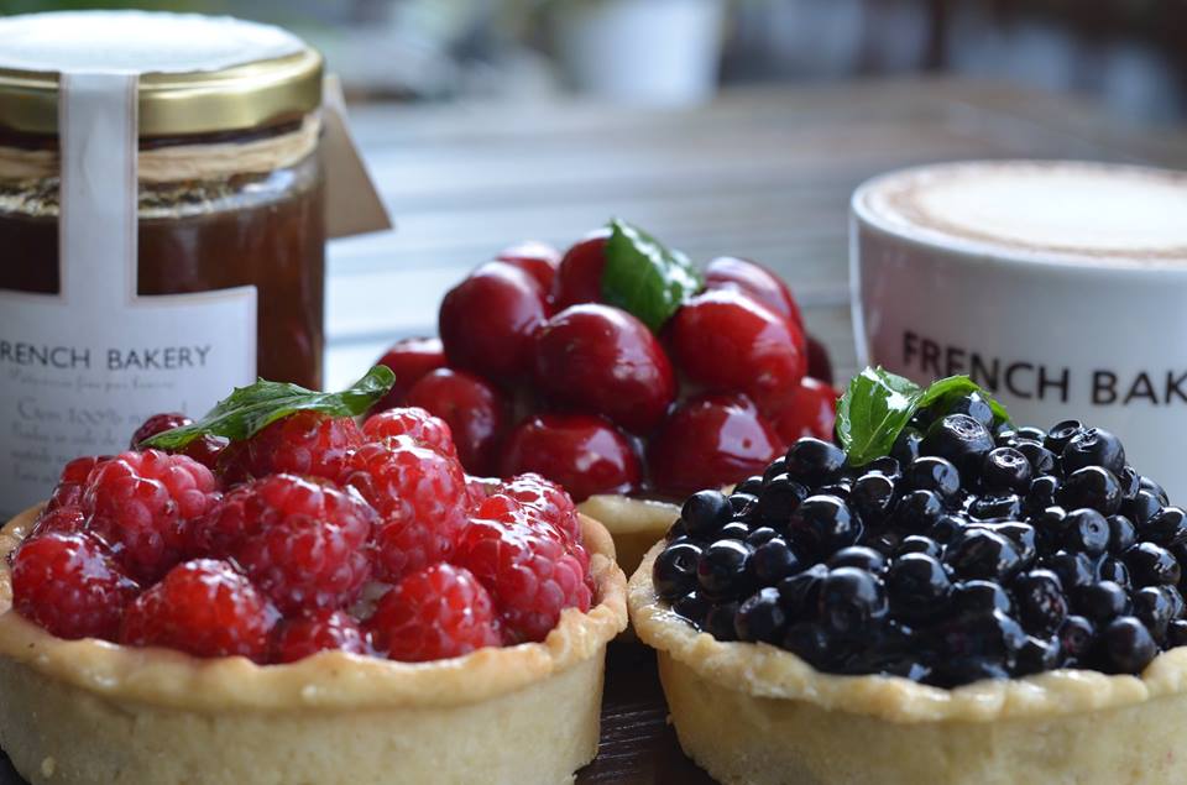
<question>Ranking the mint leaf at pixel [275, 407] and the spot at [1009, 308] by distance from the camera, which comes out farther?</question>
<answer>The spot at [1009, 308]</answer>
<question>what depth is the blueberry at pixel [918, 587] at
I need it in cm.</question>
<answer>35.1 cm</answer>
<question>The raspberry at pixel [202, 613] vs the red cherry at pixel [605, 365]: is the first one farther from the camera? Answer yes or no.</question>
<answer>No</answer>
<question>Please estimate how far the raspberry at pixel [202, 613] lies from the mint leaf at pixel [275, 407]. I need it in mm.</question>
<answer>37 mm</answer>
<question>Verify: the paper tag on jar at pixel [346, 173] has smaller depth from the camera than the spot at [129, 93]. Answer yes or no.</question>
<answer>No</answer>
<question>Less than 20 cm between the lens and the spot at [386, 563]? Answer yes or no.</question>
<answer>No</answer>
